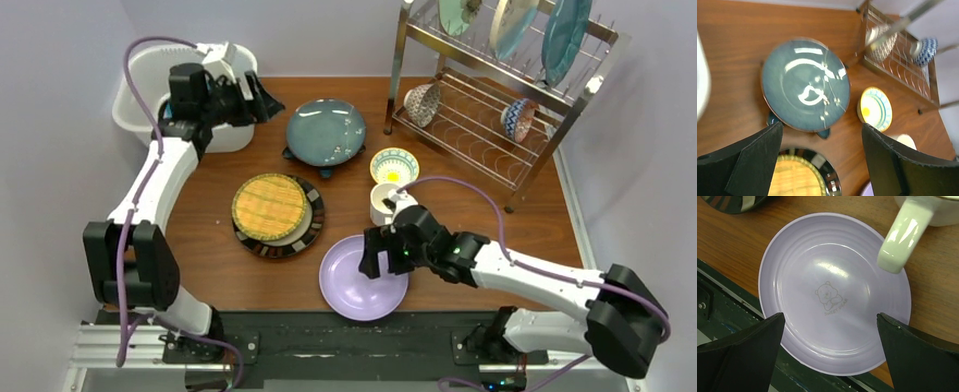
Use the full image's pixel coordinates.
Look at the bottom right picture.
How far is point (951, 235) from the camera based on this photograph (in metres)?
0.149

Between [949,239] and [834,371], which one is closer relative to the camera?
[949,239]

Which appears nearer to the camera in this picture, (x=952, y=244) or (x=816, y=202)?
(x=952, y=244)

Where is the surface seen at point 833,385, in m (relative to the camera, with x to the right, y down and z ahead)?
(0.003, 0.137, 0.246)

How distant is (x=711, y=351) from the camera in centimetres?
6.1

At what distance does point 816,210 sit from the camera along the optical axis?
198 millimetres

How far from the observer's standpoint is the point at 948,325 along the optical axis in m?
0.167

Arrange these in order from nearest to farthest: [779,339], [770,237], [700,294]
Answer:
1. [779,339]
2. [770,237]
3. [700,294]

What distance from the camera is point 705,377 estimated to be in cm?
6.0

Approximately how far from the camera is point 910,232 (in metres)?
0.077

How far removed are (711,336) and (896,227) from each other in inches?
16.71

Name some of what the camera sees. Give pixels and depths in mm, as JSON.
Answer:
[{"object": "lilac plate", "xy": [832, 294], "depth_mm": 210}]

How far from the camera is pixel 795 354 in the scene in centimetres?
23.4

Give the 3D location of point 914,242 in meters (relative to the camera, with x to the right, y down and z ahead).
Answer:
(0.041, -0.026, 0.077)

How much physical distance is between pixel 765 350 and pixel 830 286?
12.0 centimetres

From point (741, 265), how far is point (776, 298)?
98mm

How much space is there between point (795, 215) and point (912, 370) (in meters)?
0.215

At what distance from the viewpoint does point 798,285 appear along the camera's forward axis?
0.746ft
